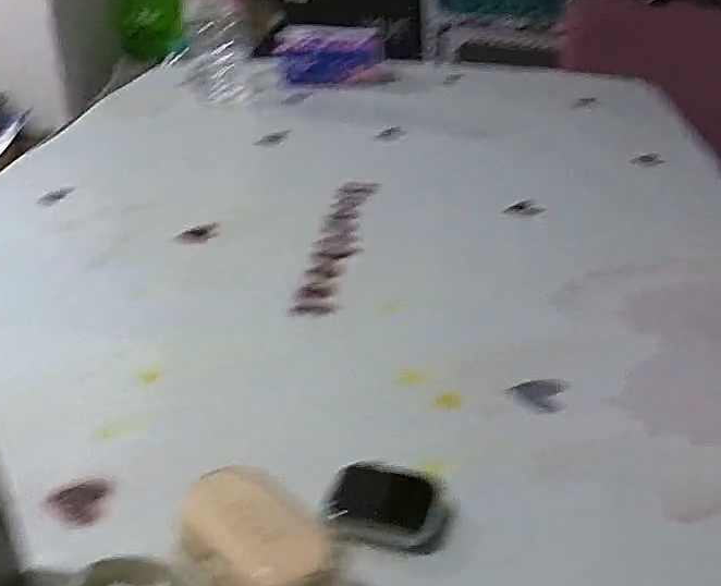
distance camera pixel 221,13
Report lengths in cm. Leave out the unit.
87.3
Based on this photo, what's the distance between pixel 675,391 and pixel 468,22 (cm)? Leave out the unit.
169.3
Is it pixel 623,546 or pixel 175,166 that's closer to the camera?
pixel 623,546
